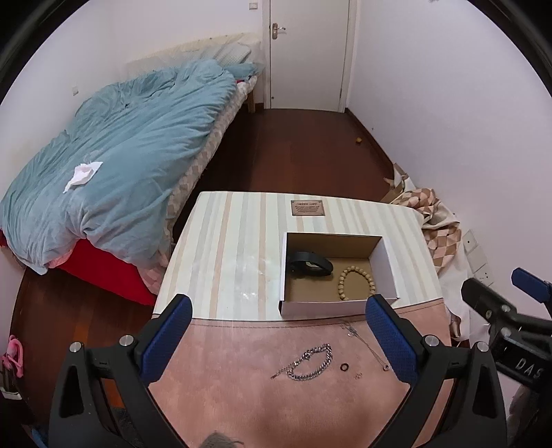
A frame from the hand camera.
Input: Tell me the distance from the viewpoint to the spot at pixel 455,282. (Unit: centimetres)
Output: approx. 62.3 centimetres
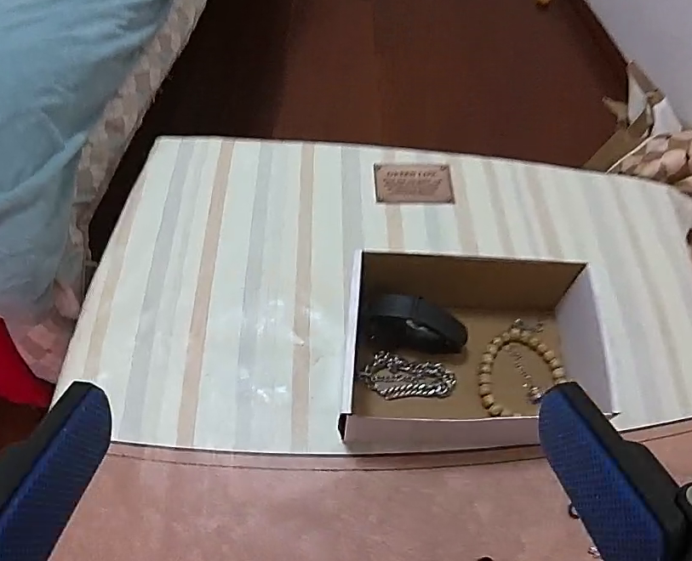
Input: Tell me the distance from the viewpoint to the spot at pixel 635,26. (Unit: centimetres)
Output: approx. 118.9 centimetres
